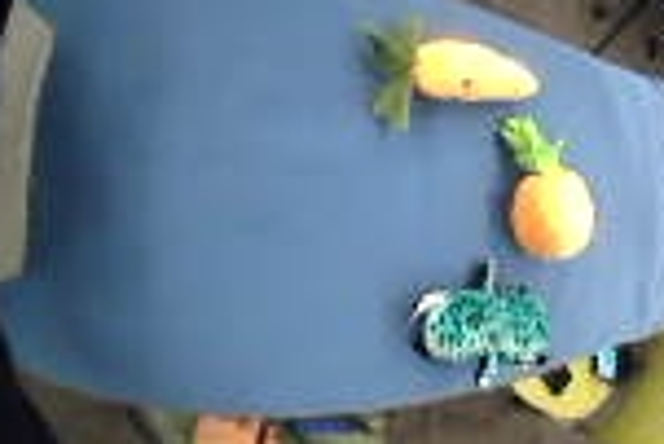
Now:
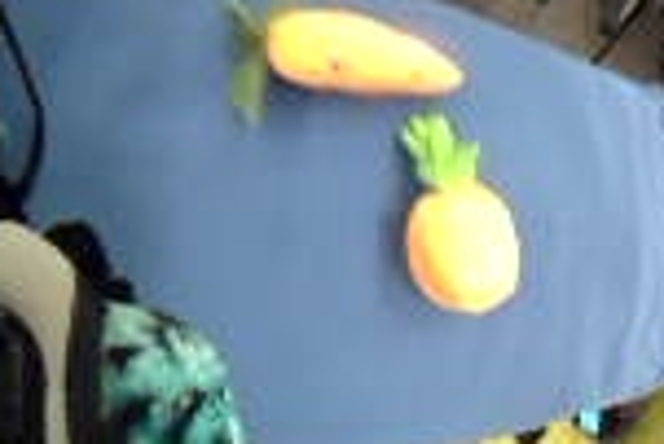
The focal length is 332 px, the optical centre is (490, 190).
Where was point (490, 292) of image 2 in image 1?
[579, 244]
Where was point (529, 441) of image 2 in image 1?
[557, 385]
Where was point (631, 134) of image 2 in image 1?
[646, 122]
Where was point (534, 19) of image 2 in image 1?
[534, 4]
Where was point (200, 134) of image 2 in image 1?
[351, 137]
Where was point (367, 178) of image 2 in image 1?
[474, 165]
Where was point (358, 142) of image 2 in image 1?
[465, 138]
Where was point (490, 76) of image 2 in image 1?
[551, 83]
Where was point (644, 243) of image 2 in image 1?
[658, 209]
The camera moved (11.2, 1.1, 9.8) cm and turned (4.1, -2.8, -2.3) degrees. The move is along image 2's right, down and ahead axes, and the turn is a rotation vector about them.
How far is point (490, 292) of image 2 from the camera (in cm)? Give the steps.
Match in image 1: (579, 244)
Lens distortion: small
Without the rotation = (579, 244) rotated by (-4.1, 2.8, 2.3) degrees = (595, 274)
Parallax in x = 595 - 490 = 105 px
Pixels from centre = 595 - 490 = 105 px
Depth = (focal length × move right - pixels from centre × move ahead) / parallax = (332 × 11.2 - 105 × 9.8) / 105 = (3718.4 - 1029) / 105 = 2689.4 / 105 = 25.6 cm
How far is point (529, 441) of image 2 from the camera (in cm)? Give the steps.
Match in image 1: (557, 385)
Lens distortion: too large to triangulate
Estimated depth ≈ 72.4 cm
